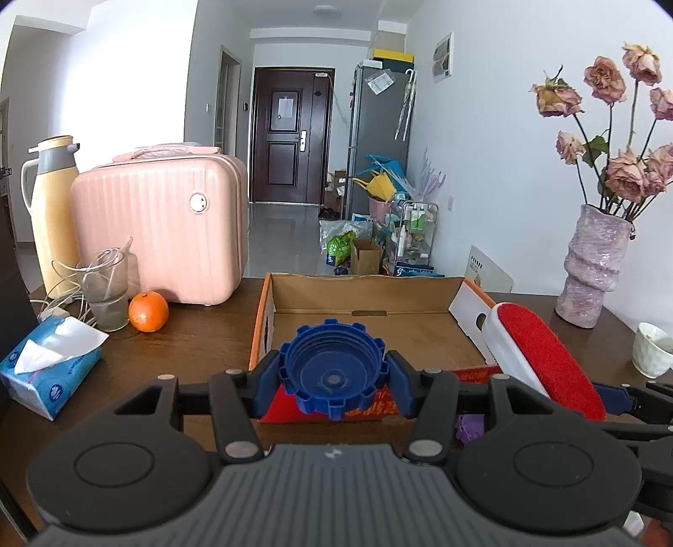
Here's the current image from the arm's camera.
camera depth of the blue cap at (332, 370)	15 cm
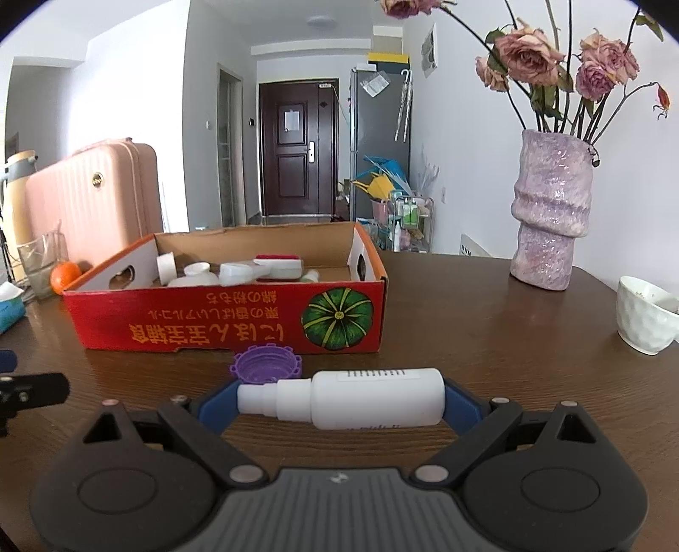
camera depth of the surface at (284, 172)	434 cm
